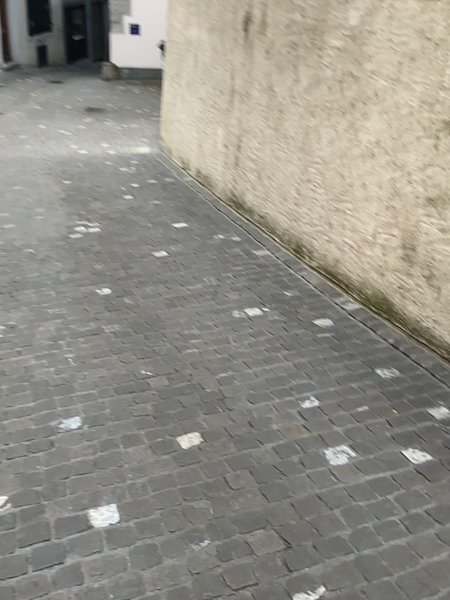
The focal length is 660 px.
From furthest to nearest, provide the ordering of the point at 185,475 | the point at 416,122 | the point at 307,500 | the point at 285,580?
the point at 416,122 > the point at 185,475 > the point at 307,500 > the point at 285,580

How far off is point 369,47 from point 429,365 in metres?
1.68

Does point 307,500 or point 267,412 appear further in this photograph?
point 267,412

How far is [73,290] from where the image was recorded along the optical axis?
13.9 feet

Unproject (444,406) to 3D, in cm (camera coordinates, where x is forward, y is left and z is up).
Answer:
(276, -91, -44)

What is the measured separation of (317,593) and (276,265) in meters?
2.95

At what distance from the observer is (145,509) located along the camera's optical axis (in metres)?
2.23

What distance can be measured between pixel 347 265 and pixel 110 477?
2.06 meters

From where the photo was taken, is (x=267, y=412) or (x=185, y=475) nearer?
(x=185, y=475)

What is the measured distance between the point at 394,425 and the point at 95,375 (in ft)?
4.57

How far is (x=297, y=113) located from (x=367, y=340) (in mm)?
1788

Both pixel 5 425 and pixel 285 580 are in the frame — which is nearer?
pixel 285 580

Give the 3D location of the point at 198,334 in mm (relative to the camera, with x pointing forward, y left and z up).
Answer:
(3564, 143, -185)

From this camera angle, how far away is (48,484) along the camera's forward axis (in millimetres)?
2376

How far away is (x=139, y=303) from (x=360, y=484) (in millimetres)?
2055

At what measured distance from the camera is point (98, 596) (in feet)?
6.17

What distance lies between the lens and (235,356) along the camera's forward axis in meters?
3.31

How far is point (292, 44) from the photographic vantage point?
14.5ft

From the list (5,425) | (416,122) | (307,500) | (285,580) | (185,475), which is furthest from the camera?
(416,122)

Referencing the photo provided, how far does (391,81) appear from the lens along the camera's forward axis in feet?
10.7

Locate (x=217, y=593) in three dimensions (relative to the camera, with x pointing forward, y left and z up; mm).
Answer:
(1878, 22, -818)

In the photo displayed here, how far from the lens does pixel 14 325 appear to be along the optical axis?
376 cm

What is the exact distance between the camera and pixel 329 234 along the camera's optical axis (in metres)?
4.10
